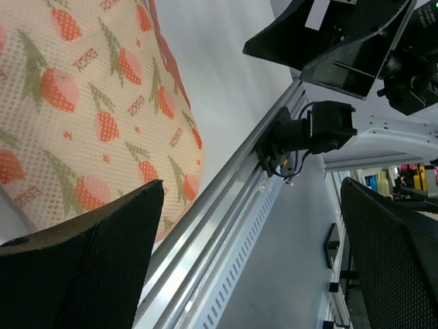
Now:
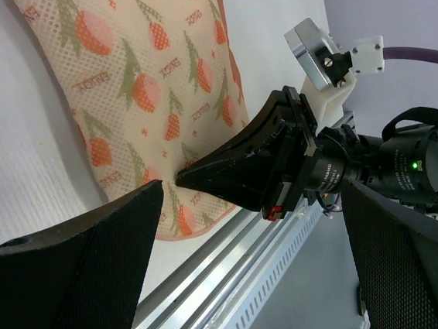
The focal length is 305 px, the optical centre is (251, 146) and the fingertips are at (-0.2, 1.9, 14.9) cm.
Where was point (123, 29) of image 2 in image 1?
[17, 17]
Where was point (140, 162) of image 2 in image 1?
[67, 171]
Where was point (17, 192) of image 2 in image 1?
out of view
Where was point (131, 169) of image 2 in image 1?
[55, 181]
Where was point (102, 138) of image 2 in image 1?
[7, 150]
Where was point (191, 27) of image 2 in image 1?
[107, 13]
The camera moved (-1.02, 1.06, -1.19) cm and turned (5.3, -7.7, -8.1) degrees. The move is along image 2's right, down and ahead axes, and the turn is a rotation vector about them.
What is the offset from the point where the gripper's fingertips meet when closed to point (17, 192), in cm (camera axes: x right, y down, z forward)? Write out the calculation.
Same point in image 1: out of view, so can't triangulate
Depth ≈ 19.1 cm
Right of the camera ≈ -14.9 cm
Down from the camera ≈ 2.9 cm
From the fingertips = (right, down, depth) − fingertips = (-14.9, 2.9, 19.1) − (-0.2, 1.9, 14.9) = (-14.7, 1.0, 4.2) cm
Between the fingers? no
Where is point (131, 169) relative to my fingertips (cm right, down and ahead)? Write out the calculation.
Same point in image 1: (55, 181)
Lens distortion: too large to triangulate
Depth ≈ 22.6 cm
Right of the camera = (x − centre x) × depth ÷ focal length = (131 − 251) × 22.6 ÷ 305 = -8.9 cm
Down from the camera = (y − centre y) × depth ÷ focal length = (169 − 146) × 22.6 ÷ 305 = 1.7 cm
From the fingertips = (right, down, depth) − fingertips = (-8.9, 1.7, 22.6) − (-0.2, 1.9, 14.9) = (-8.7, -0.2, 7.7) cm
Between the fingers? no
